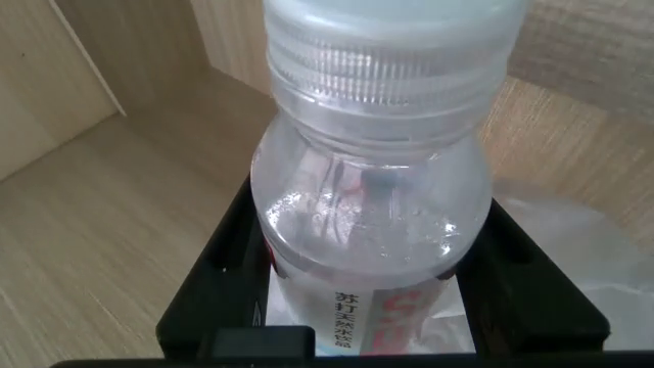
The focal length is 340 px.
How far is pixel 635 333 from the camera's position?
27.0 cm

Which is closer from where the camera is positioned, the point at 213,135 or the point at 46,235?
the point at 46,235

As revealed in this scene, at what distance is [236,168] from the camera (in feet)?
1.240

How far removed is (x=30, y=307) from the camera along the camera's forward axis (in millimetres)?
283

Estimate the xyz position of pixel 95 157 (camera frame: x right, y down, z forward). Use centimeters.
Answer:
(-27.1, -2.9, 39.0)

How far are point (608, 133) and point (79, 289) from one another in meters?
0.436

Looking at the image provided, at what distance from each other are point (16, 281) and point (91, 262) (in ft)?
0.203

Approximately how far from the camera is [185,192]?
0.357 m

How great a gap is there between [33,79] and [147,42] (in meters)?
0.129

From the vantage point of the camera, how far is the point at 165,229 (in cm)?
33.0

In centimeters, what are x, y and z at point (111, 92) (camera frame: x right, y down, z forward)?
(-26.9, -11.3, 41.7)

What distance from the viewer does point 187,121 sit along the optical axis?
0.427 meters

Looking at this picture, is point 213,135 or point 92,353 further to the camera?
point 213,135

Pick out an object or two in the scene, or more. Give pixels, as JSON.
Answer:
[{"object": "water bottle", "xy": [378, 204]}]

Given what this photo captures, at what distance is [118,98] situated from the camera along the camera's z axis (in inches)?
16.73

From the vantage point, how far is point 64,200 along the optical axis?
35.2cm

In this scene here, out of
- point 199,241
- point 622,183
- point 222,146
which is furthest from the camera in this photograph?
point 222,146

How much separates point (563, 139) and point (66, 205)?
0.462 m
